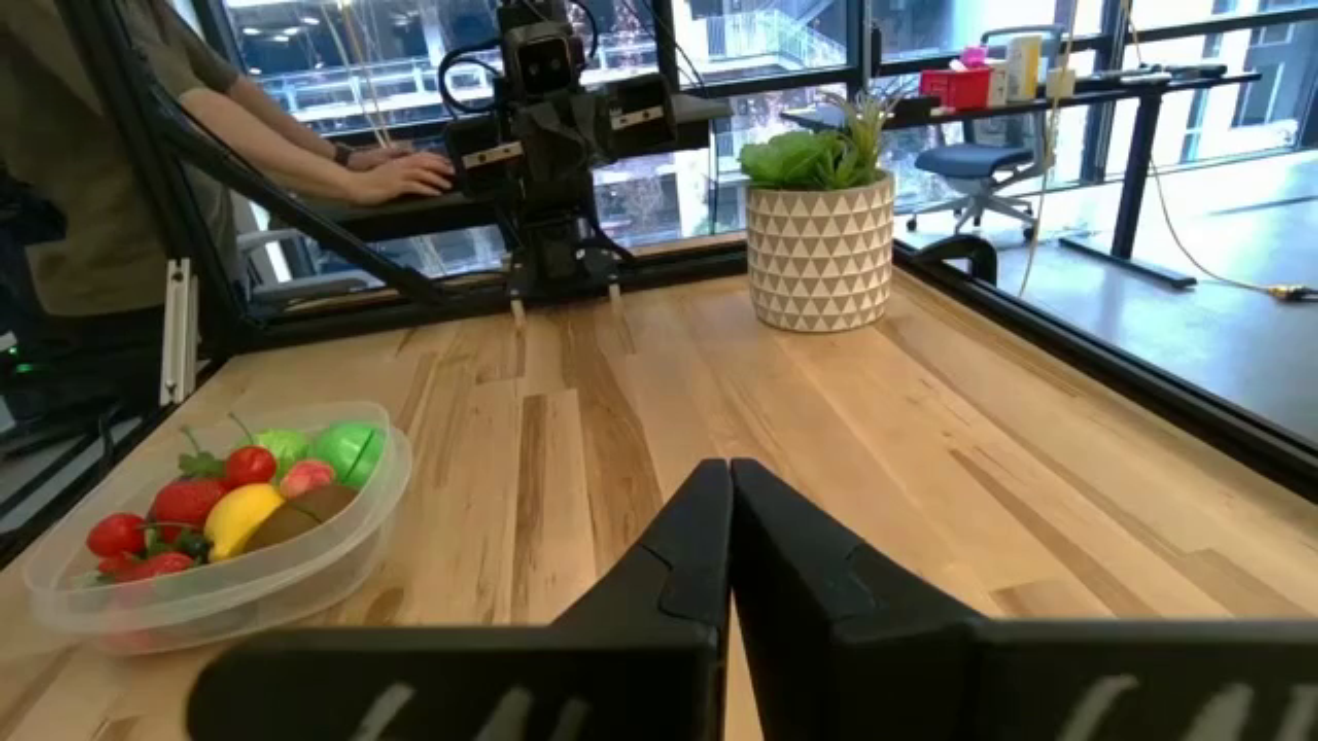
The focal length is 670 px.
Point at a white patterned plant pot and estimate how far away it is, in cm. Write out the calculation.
Location: (816, 233)
Endpoints: (748, 253), (890, 253)
Apparent size = 890 − 748 = 142 px
True size ≈ 12.5 cm
Distance = focal length × true size / apparent size = 670 × 12.5 / 142 = 59.0 cm
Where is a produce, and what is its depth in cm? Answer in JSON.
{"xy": [254, 501], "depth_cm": 35.5}
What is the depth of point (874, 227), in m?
0.57
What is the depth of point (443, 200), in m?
1.14
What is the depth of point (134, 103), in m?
0.58
